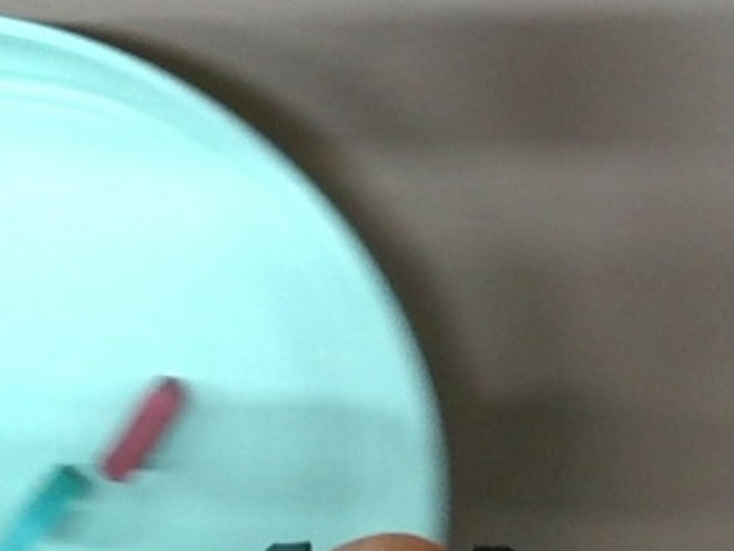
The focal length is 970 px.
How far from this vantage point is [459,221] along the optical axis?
0.211 metres

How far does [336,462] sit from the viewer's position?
225 millimetres

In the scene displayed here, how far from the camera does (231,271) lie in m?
0.219

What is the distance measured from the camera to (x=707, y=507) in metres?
0.222

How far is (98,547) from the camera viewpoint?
0.251m

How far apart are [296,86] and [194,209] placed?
0.035 m

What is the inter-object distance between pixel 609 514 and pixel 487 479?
30mm

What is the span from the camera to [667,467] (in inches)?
8.70

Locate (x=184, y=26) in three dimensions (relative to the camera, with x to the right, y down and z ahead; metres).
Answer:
(-0.039, -0.053, 0.209)

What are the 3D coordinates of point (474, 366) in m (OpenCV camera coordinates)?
(0.025, 0.021, 0.222)

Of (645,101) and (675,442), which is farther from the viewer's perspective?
(675,442)

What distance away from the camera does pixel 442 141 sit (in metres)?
0.206

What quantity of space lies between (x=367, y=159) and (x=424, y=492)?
7.2cm

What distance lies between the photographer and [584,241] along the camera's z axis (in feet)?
0.680

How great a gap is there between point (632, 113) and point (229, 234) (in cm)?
9.0

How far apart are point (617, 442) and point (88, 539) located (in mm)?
133

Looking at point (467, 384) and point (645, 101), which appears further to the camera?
point (467, 384)

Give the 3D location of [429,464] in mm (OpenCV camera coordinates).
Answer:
(13, 39, 201)

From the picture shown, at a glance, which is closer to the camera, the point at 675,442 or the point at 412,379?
the point at 412,379

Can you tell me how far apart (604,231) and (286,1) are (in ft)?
0.273

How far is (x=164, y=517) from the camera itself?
245 millimetres
